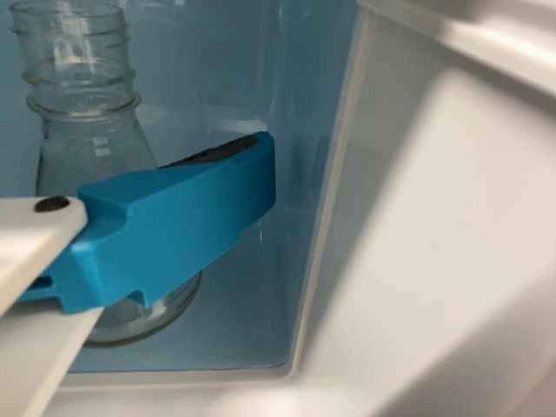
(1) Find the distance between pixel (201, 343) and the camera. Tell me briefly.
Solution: About 189 mm.
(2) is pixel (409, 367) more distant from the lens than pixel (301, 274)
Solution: no
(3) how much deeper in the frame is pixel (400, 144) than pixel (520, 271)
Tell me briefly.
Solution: By about 32 mm.
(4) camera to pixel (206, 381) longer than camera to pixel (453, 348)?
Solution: yes
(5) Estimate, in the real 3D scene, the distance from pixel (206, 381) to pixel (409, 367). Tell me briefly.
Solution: roughly 123 mm
